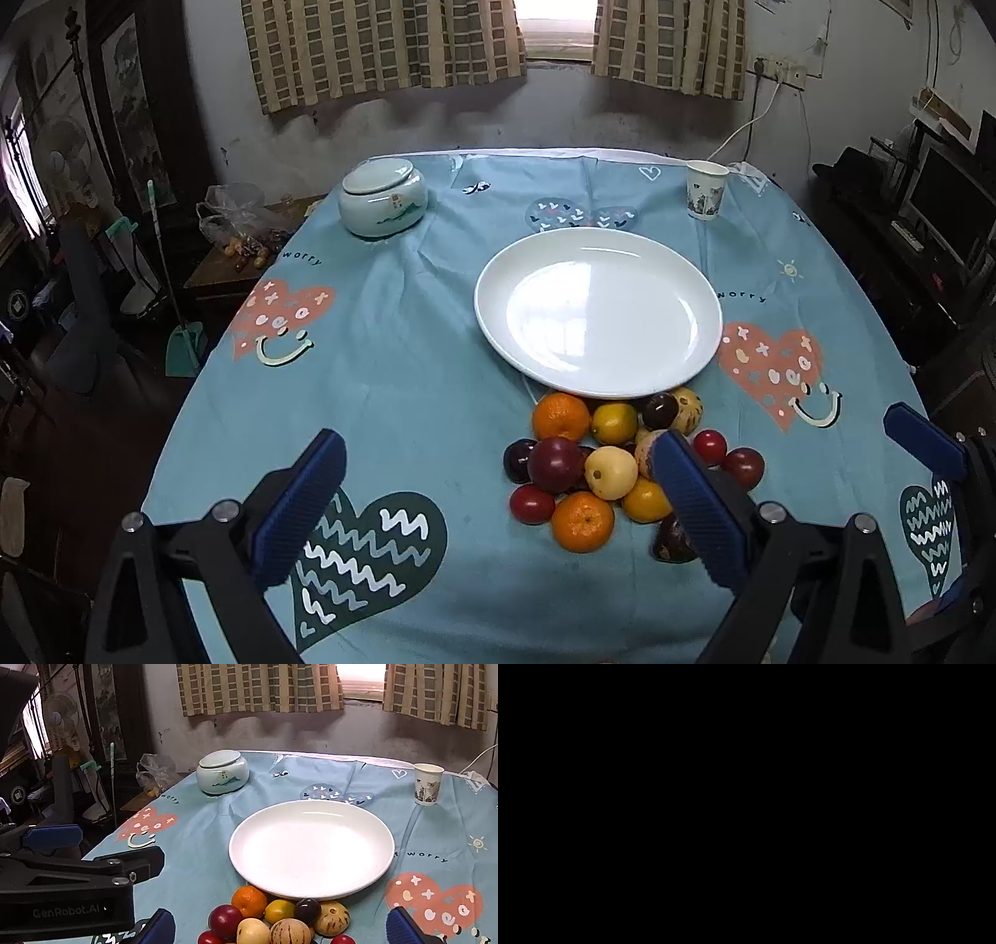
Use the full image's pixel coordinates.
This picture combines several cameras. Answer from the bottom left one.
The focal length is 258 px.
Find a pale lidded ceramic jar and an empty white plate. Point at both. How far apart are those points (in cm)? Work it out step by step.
Pale lidded ceramic jar: at (223, 772), depth ~ 58.2 cm
Empty white plate: at (312, 886), depth ~ 35.0 cm
Offset in the image plane ~ 28.5 cm
Depth offset = 58.2 - 35.0 = 23.2 cm
Straight-line distance = sqrt(offset in the image plane**2 + depth offset**2) = sqrt(28.5**2 + 23.2**2) = 36.7 cm
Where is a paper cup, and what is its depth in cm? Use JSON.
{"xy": [428, 784], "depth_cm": 47.3}
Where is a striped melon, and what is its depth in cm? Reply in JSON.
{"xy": [291, 935], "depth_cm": 23.4}
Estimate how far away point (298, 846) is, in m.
0.423
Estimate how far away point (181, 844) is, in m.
0.460
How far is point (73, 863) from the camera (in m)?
0.079
